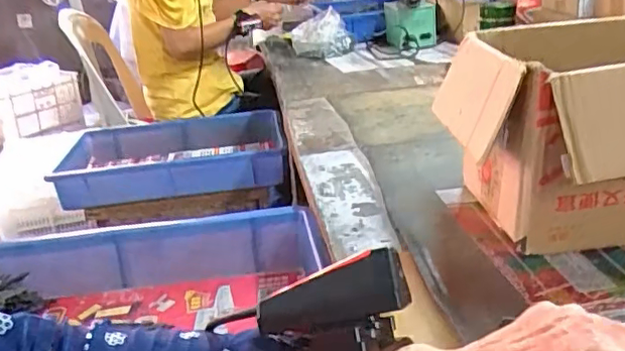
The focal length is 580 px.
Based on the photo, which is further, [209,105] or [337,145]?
[209,105]

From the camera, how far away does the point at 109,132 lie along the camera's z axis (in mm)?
1288

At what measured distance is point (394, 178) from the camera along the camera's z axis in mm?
639

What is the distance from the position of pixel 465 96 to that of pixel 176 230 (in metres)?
0.346

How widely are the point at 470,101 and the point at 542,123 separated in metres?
0.071

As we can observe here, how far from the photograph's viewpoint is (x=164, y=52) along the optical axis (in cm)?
142.7

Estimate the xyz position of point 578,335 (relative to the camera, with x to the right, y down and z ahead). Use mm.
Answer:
(114, 69, 251)

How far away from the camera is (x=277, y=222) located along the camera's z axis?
0.660 metres

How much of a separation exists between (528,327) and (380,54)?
1189 millimetres

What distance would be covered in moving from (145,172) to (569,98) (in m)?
0.816

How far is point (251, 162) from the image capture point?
1.061m

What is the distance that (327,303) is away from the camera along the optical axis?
266mm

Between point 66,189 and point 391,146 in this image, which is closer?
point 391,146

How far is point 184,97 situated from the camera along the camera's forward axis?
1455mm

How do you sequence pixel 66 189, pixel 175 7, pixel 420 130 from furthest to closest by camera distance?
pixel 175 7 → pixel 66 189 → pixel 420 130

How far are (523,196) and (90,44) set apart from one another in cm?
143.5

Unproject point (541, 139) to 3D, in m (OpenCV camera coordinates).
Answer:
(0.168, -0.026, 0.427)

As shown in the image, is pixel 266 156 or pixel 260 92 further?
pixel 260 92

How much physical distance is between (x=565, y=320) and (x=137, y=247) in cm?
50.7

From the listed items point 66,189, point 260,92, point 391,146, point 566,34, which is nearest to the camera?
point 566,34

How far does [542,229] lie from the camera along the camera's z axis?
1.504 feet

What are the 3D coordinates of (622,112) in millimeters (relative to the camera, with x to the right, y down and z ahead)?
(212, -43, 400)

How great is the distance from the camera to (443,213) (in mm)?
537
